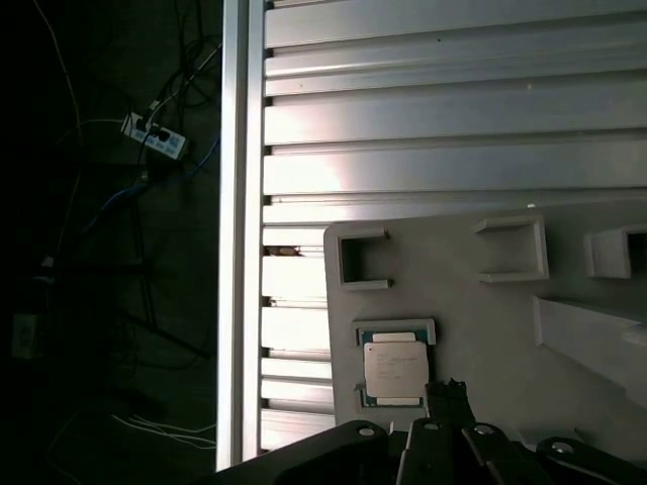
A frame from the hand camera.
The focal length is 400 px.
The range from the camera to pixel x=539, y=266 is 23.3 centimetres.
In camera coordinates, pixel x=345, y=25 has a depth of 31.0 centimetres.
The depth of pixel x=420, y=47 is 29.6 centimetres.
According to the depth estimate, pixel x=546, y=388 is 26.5 centimetres from the camera.
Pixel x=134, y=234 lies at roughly 127.2 centimetres from the camera.
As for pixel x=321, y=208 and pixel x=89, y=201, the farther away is pixel x=89, y=201.
